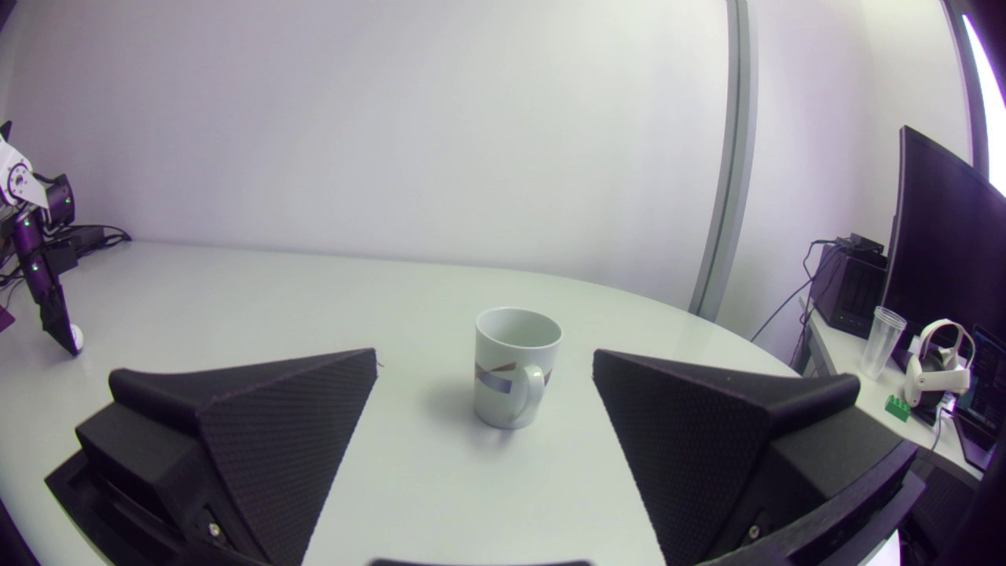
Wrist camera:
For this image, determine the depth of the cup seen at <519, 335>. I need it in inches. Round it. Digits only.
14
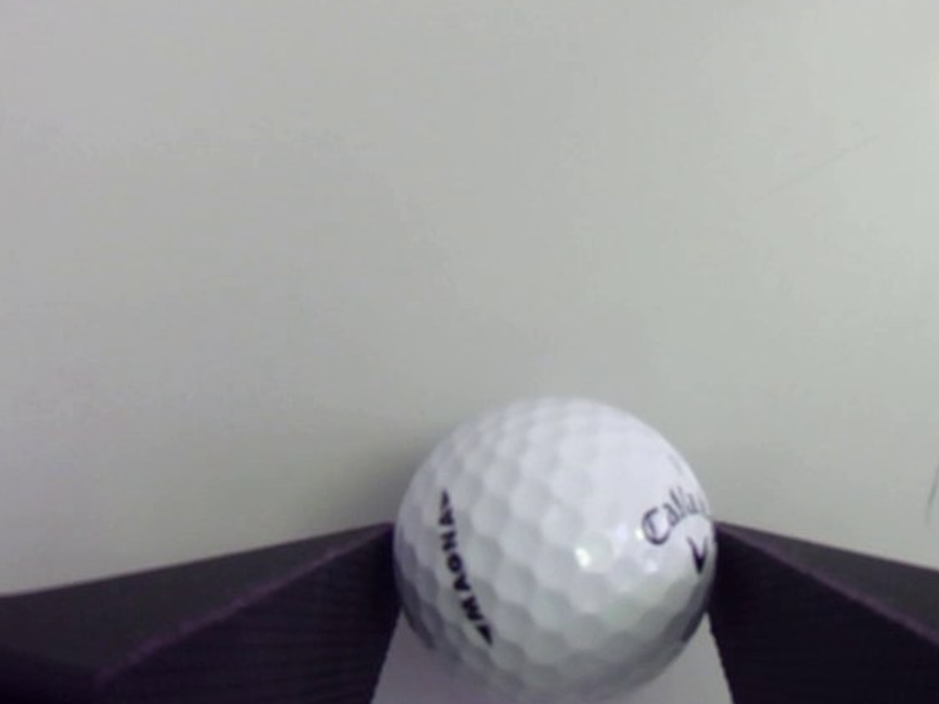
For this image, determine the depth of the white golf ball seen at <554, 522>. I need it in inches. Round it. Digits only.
4
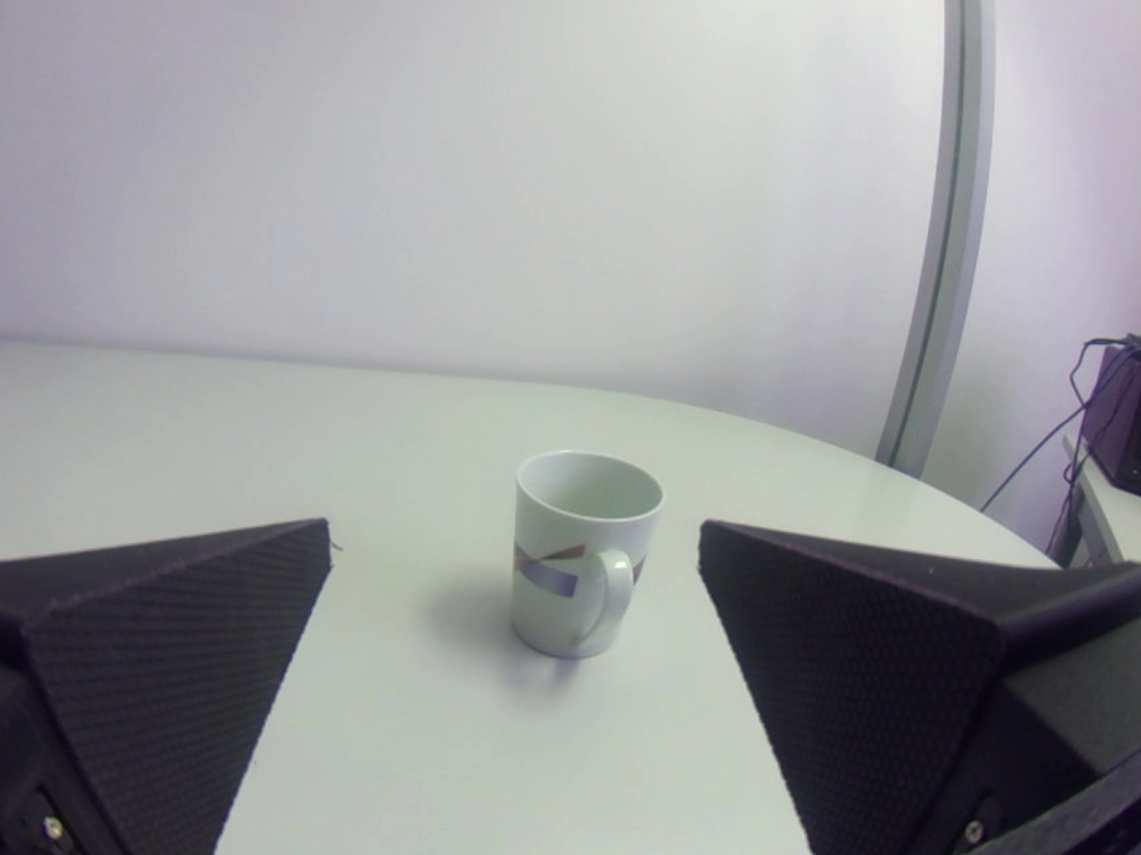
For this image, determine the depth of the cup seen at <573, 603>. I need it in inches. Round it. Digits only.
12
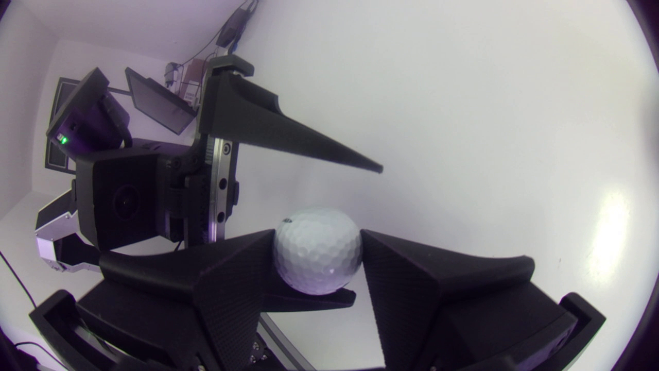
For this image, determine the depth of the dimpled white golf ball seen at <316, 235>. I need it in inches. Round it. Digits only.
4
